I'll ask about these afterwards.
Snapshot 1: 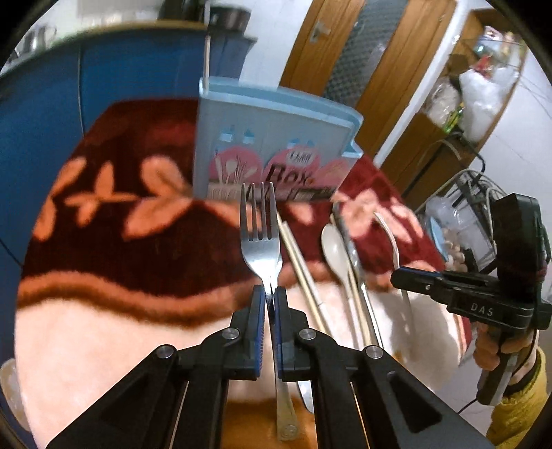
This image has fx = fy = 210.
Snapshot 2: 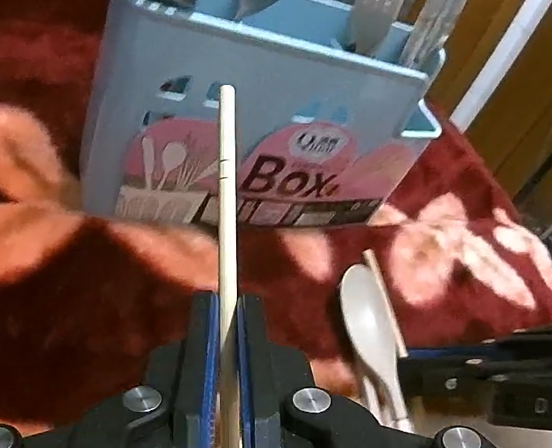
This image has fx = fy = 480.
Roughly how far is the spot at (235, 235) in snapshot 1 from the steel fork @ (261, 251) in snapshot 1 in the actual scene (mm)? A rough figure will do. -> 71mm.
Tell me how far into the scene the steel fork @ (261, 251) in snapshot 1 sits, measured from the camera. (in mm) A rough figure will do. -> 127mm.
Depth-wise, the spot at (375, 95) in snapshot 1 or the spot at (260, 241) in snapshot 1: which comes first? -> The spot at (260, 241) in snapshot 1.
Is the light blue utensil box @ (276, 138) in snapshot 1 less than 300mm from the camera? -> Yes.
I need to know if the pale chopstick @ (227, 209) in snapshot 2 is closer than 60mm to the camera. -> No.
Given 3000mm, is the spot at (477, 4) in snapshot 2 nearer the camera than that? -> Yes.
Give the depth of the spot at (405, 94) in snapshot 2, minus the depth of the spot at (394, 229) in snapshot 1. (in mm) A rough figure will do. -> -68mm.
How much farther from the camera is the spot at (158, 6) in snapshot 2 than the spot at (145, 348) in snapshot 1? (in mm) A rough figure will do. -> 40mm.
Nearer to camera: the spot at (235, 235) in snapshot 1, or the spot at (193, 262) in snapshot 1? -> The spot at (193, 262) in snapshot 1.
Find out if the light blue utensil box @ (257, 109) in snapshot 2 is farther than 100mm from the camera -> Yes.
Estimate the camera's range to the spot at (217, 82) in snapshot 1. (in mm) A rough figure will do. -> 164mm.
